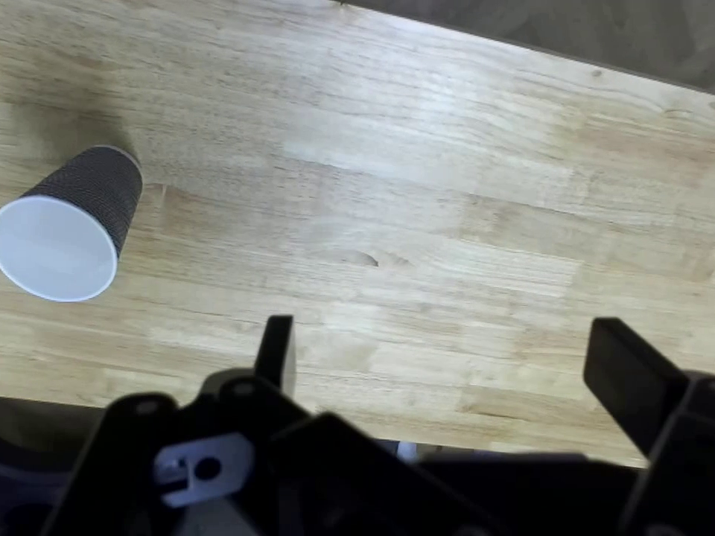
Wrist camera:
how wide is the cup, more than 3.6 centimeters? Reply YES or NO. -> YES
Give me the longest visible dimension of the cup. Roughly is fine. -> Taking its longest dimension, the cup measures about 13 centimeters.
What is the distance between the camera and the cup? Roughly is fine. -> Looking through the camera, the cup is about 38 centimeters away.
